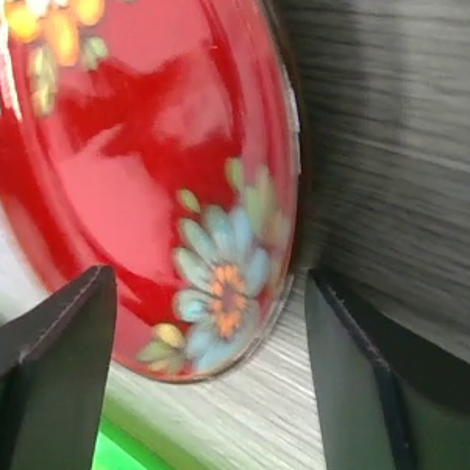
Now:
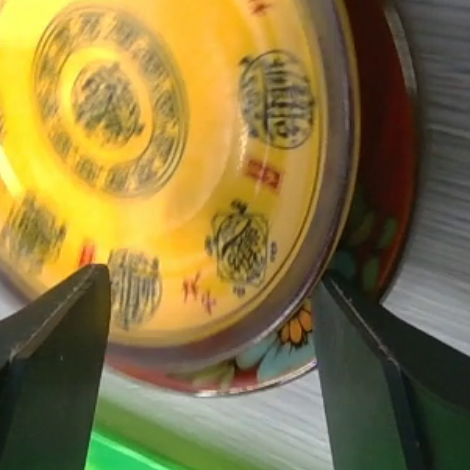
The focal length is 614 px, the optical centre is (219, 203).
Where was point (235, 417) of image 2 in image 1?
[263, 464]
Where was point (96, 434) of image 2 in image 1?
[143, 464]
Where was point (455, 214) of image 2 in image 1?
[453, 259]
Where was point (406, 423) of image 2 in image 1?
on the gripper
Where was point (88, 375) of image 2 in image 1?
on the gripper
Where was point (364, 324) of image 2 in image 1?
on the gripper
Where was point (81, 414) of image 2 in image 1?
on the gripper
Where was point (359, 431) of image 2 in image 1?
on the gripper
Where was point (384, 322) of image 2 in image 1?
on the gripper
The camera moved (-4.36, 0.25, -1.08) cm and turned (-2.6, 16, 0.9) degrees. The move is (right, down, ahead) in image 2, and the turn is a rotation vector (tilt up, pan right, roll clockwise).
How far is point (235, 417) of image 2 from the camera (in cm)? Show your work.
In image 1: (263, 464)
Lens distortion: small
Without the rotation = (263, 464) rotated by (2.6, -16, -0.9) degrees = (94, 437)
Parallax in x = 94 − 235 = -141 px
Pixels from centre = 94 − 219 = -125 px
Depth = (focal length × move right − pixels from centre × move ahead) / parallax = (614 × (-4.36) − (-125) × (-1.08)) / (-141) = (-2677.04 − 135) / (-141) = -2812.04 / (-141) = 19.9 cm
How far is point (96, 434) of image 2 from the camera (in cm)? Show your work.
In image 1: (143, 464)
Lens distortion: small
Without the rotation = (143, 464) rotated by (2.6, -16, -0.9) degrees = (-35, 453)
Parallax in x = -35 − 96 = -131 px
Pixels from centre = -35 − 219 = -254 px
Depth = (focal length × move right − pixels from centre × move ahead) / parallax = (614 × (-4.36) − (-254) × (-1.08)) / (-131) = (-2677.04 − 274.32) / (-131) = -2951.36 / (-131) = 22.5 cm
